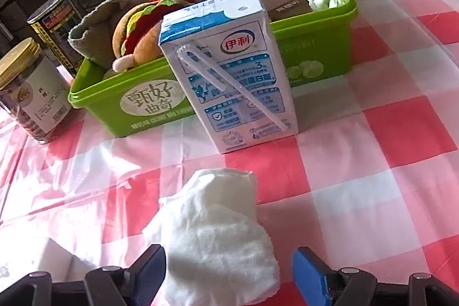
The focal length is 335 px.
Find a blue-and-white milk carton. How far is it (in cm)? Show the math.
Position in the image: (235, 76)
Opposite edges: (182, 89), (281, 56)
Apparent size = √((281 - 182)² + (89 - 56)²) = 104 px
True size ≈ 6.5 cm
Depth = focal length · true size / apparent size = 335 · 6.5 / 104 = 20.9 cm
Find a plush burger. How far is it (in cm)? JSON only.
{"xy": [140, 30], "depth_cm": 24.4}
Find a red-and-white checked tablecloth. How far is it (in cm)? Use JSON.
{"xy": [426, 151], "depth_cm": 20.0}
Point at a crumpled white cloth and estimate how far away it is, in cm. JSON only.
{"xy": [220, 249], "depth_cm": 14.9}
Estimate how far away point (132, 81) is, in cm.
25.2
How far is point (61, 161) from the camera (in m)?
0.338
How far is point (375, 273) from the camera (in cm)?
17.0
